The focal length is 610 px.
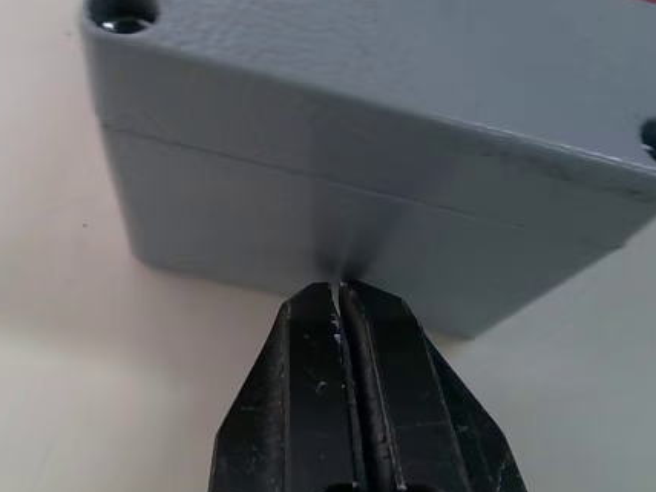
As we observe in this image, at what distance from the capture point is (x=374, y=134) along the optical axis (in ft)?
0.218

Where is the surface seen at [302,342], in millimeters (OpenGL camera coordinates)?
(-3, -12, -78)

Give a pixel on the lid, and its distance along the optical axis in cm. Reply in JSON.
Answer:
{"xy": [403, 26], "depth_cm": 6.7}

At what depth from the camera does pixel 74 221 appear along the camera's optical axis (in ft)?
0.350

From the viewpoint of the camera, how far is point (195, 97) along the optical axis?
0.065 metres

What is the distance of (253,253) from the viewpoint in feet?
0.304

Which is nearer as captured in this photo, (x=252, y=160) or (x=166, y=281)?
(x=252, y=160)

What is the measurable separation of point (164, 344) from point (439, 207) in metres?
0.053

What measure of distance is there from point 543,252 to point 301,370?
3.6cm

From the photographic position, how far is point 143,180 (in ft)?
0.249

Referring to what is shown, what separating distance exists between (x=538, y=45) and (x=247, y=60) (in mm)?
36

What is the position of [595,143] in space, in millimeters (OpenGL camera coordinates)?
(29, 11, -67)

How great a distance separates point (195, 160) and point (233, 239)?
0.065ft

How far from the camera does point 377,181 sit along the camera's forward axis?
7.3cm

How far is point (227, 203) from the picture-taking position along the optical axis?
0.079m

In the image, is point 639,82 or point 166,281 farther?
point 166,281

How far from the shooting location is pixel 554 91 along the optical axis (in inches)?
2.75
